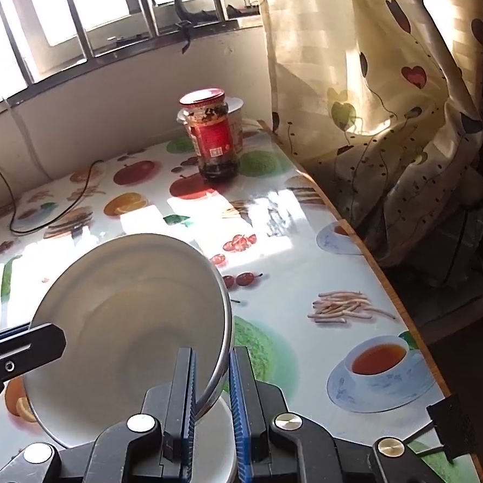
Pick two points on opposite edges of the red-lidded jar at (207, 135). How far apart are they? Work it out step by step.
Real size ≈ 5.9 cm
Endpoints: (192, 140), (231, 129)
Size in the image = √((231 - 192)² + (140 - 129)²) = 41 px
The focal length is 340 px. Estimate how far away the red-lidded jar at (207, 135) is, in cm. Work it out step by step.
Depth = focal length · real size / size in the image = 340 · 5.9 / 41 = 48.9 cm
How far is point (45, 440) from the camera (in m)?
0.266
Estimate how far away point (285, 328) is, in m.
0.300
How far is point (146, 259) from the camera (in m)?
0.175
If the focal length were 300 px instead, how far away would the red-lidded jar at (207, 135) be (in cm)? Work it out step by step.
Depth = focal length · real size / size in the image = 300 · 5.9 / 41 = 43.2 cm
